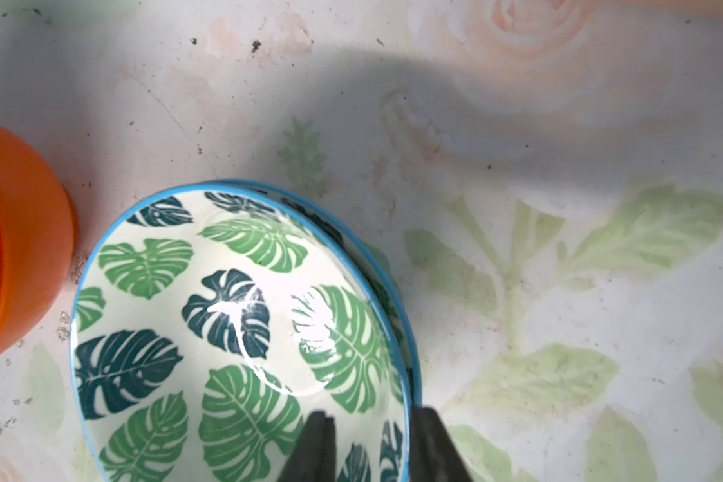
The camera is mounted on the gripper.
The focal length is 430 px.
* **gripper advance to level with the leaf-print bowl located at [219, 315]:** 8 centimeters.
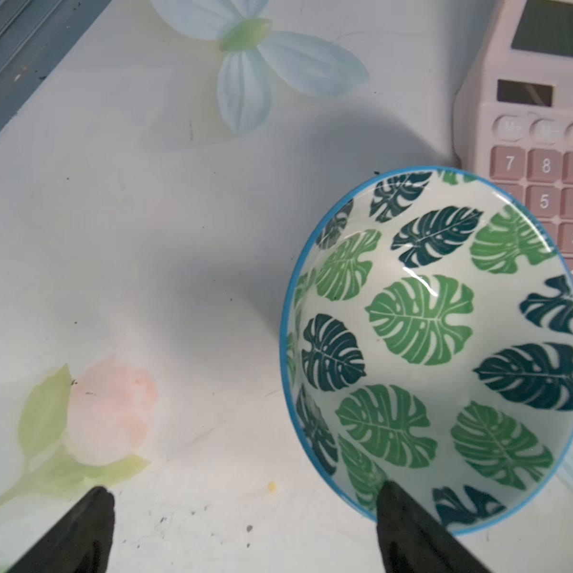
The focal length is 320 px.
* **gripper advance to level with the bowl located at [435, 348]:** 7 centimeters.
